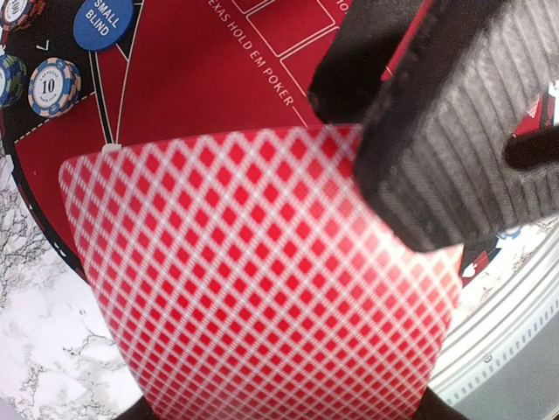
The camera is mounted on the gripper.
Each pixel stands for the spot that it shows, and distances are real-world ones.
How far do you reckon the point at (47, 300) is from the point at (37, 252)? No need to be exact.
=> 5cm.
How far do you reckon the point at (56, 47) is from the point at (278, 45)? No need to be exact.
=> 16cm.
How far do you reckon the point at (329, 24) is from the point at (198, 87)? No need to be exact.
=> 9cm.
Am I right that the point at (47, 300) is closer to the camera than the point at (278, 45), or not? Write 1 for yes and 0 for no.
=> 0
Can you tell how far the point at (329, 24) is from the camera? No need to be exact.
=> 16cm.
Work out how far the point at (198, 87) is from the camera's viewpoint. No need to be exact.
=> 17cm.
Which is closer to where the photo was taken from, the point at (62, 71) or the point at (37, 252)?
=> The point at (62, 71).
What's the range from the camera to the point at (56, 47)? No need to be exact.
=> 15cm.
